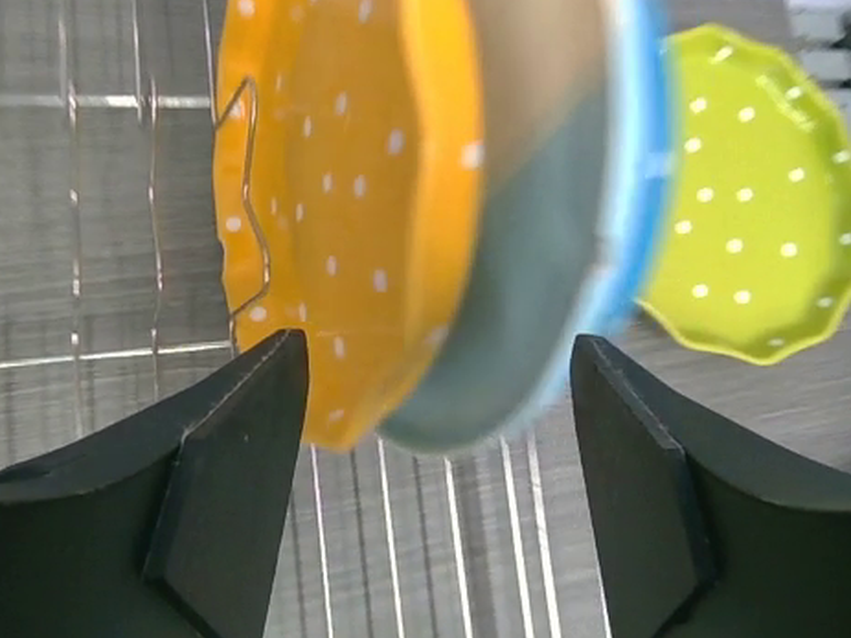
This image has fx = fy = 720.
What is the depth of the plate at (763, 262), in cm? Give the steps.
Actual size ≈ 18.7 cm
Edge pixels: (746, 358), (781, 51)
Size in the image = sqrt((781 - 746)^2 + (358 - 51)^2) = 309 px
Distance from the camera = focal length * actual size / size in the image = 720 * 18.7 / 309 = 43.6 cm
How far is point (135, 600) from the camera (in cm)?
7.0
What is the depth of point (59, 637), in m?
0.061
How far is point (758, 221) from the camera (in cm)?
42.3
